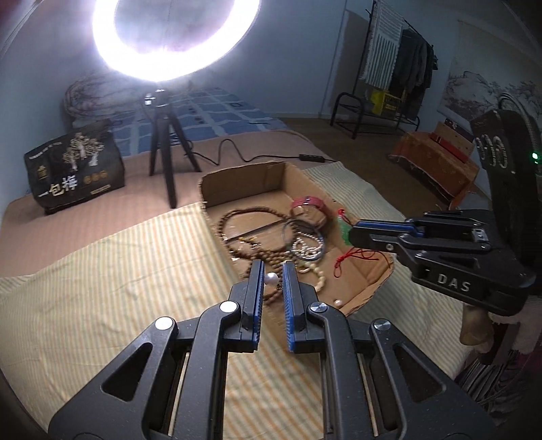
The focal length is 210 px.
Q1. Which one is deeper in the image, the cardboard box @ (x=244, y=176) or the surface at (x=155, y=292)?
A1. cardboard box @ (x=244, y=176)

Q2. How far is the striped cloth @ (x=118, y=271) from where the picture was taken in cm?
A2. 22

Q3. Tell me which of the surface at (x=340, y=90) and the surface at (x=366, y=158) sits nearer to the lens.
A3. surface at (x=366, y=158)

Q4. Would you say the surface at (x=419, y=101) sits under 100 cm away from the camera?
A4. No

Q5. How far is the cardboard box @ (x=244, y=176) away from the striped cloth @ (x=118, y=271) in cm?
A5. 25

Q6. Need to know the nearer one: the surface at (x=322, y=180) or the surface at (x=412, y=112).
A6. surface at (x=322, y=180)

